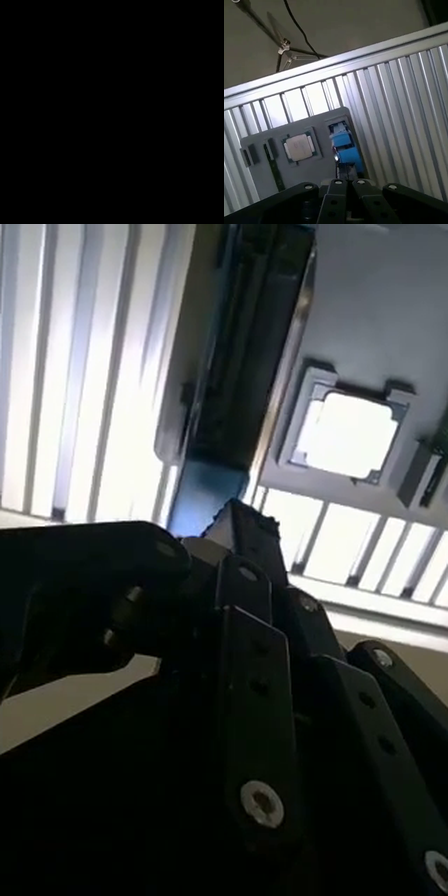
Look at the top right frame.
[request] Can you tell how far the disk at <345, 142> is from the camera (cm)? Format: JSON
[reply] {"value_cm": 19.7}
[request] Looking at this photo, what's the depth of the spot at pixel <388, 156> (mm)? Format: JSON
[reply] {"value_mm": 350}
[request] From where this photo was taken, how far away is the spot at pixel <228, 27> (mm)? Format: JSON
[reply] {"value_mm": 1140}
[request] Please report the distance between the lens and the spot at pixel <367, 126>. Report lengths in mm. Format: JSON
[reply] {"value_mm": 346}
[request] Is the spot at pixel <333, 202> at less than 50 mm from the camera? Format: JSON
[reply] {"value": false}
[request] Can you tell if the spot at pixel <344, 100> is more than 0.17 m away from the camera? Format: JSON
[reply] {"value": true}
